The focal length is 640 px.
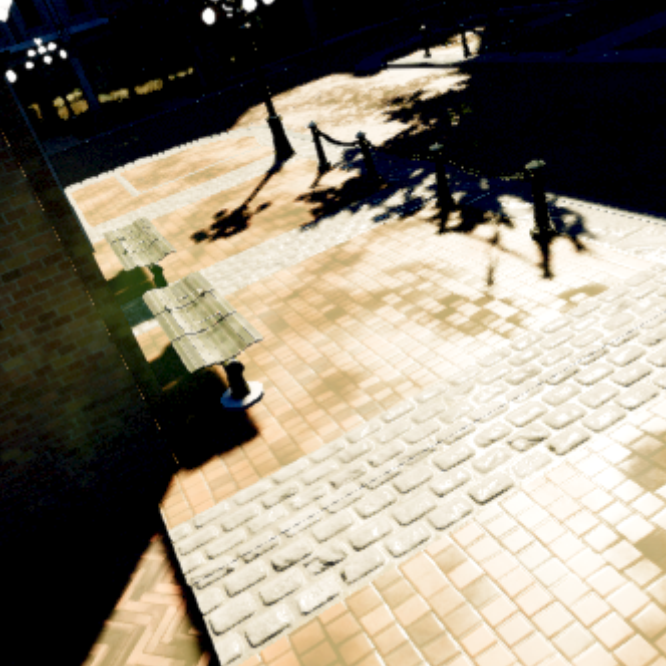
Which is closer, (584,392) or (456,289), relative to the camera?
(584,392)

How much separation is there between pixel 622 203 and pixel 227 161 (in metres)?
9.87

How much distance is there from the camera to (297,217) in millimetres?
10392

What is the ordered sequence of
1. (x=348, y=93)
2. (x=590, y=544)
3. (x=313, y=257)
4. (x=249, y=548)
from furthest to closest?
(x=348, y=93) > (x=313, y=257) > (x=249, y=548) > (x=590, y=544)

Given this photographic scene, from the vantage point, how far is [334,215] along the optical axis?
32.6ft

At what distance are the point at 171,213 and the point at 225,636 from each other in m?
10.1

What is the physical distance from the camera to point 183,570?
4.45m

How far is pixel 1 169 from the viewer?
165 inches

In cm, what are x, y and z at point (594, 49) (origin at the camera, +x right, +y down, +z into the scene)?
(596, -643, 1476)

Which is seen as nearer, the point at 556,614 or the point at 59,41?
the point at 556,614

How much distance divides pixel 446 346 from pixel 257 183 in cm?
793

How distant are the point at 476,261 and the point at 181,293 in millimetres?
3406

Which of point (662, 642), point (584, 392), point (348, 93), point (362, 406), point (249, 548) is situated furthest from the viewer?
point (348, 93)

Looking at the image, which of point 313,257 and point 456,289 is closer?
point 456,289

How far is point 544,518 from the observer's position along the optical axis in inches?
158

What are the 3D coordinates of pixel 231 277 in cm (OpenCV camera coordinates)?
(-139, -75, 889)

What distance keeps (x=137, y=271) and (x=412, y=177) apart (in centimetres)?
466

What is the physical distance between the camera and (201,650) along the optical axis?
4.02 metres

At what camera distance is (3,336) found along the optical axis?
4536mm

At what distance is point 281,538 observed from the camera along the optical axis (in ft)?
14.6

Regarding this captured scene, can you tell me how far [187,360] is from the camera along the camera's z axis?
19.4ft

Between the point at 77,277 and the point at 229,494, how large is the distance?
2.00m

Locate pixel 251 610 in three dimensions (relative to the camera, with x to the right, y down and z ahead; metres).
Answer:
(-0.51, 1.76, 4.00)
